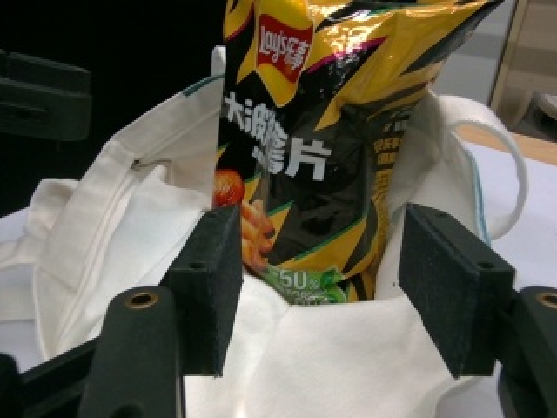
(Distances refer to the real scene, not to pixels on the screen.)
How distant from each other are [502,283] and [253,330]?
0.147 m

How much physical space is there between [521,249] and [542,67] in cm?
122.9

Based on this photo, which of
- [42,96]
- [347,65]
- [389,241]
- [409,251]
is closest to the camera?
[409,251]

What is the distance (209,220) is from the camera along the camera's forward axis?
97 mm

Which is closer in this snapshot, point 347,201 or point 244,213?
point 347,201

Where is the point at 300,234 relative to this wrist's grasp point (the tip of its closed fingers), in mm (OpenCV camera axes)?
(-1, 7, 89)

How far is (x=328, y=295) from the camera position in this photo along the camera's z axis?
0.213 metres

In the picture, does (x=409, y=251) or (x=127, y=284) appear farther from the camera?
(x=127, y=284)

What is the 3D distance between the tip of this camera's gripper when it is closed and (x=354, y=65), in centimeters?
8.4

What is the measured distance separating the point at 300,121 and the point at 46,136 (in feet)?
0.433

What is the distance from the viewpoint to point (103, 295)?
0.235 meters

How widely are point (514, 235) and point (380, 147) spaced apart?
6.58 inches

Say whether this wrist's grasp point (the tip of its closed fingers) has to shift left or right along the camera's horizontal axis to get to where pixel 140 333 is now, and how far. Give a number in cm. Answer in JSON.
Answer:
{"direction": "left", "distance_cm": 3.4}

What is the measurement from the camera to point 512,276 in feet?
0.224

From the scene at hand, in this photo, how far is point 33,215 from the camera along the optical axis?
0.317 metres

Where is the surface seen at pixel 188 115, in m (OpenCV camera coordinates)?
(-0.072, -0.075, 0.306)

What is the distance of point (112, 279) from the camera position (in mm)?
237

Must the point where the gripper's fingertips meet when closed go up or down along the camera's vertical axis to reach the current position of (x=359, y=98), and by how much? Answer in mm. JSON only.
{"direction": "up", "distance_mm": 55}

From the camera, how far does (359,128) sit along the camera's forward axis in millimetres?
177

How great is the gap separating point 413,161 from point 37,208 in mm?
300

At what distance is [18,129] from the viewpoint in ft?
0.629

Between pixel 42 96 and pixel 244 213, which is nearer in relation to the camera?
pixel 42 96

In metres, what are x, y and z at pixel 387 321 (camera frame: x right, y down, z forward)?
(0.052, 0.054, 0.181)

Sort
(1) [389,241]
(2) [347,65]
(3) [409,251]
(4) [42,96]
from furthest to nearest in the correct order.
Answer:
1. (1) [389,241]
2. (4) [42,96]
3. (2) [347,65]
4. (3) [409,251]

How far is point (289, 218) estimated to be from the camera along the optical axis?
20.0 cm

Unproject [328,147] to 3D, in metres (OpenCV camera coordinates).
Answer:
(0.024, -0.030, 0.181)

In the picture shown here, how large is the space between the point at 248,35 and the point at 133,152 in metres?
0.161
